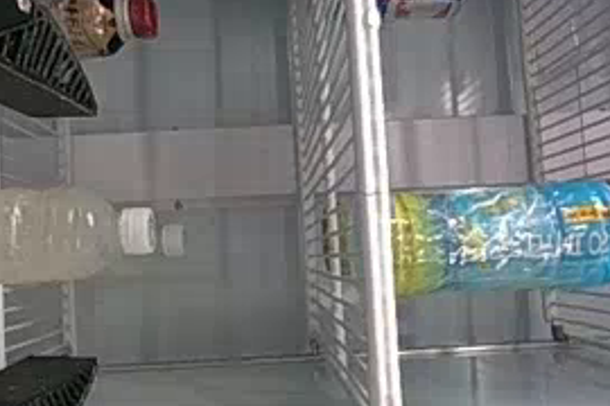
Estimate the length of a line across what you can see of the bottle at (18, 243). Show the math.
Real span ≈ 5.7 cm
Endpoints: (16, 191), (21, 284)
Apparent span = √((21 - 16)² + (284 - 191)²) = 93 px
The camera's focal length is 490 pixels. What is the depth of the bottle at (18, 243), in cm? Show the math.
Depth = focal length × real span / apparent span = 490 × 5.7 / 93 = 30.0 cm
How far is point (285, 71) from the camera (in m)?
0.610
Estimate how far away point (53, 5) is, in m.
0.425
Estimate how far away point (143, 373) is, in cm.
53.2
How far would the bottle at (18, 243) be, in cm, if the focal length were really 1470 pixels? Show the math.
Depth = focal length × real span / apparent span = 1470 × 5.7 / 93 = 90.1 cm
